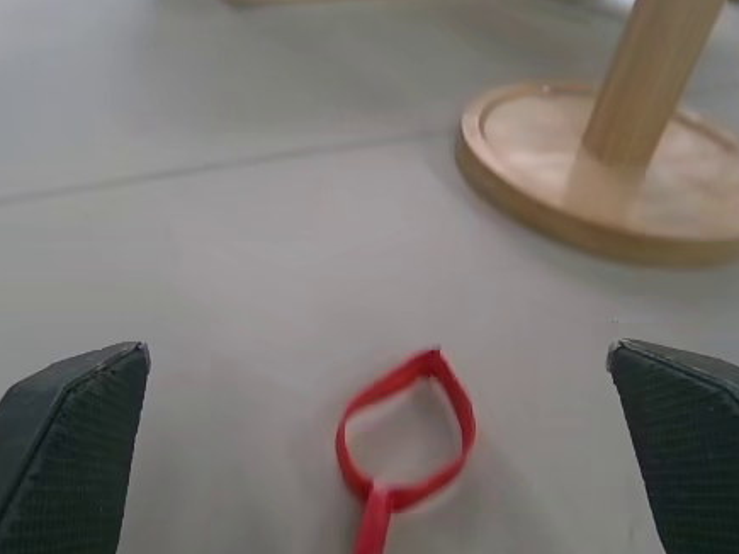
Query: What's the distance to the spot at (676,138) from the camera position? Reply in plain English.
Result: The camera is separated from the spot at (676,138) by 28.4 cm.
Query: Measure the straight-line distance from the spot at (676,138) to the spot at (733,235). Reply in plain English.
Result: The estimated distance from the spot at (733,235) to the spot at (676,138) is 6.9 cm.
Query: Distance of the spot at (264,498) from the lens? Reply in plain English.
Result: Relative to the camera, the spot at (264,498) sits at a depth of 13.8 cm.
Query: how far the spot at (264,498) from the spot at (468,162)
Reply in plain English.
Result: The real-world distance between the spot at (264,498) and the spot at (468,162) is approximately 15.9 cm.
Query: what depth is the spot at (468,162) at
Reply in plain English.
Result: The spot at (468,162) is at a depth of 25.6 cm.
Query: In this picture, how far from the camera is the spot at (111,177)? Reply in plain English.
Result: The range from the camera to the spot at (111,177) is 22.8 cm.
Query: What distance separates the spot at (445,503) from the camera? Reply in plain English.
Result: Measured from the camera, the spot at (445,503) is 14.8 cm away.
